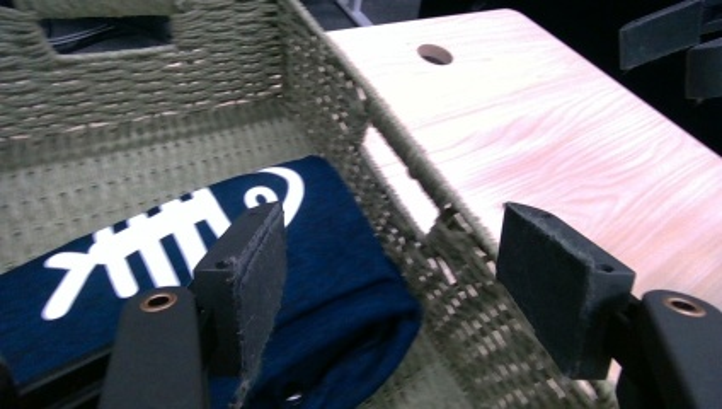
Work out how far the spot at 113,171 is from the spot at 348,220. Report lengths in centimetres.
Answer:
~19.8 cm.
Work out how far the spot at 85,24 is from the spot at 486,300. Report lengths in centimetres.
Answer:
~183.3 cm.
Work out how far the spot at 685,246 is from the spot at 331,329. Report lengths in centimetres.
Answer:
~38.3 cm.
Can you tell how far the spot at 685,246 is from the camera? Report lengths in centimetres.
Answer:
~36.7 cm.
distance from camera to the spot at 486,300? Report lengths in centimetres.
Answer:
~18.8 cm.
Find the distance between the spot at 113,171 and the camera. Report lengths in centimetres.
Answer:
~29.3 cm.
Which has the larger depth value, the spot at 331,329 or the spot at 213,196?
Answer:
The spot at 213,196.
Report the depth value at the spot at 85,24. Report lengths in centimetres.
Answer:
~142.2 cm.
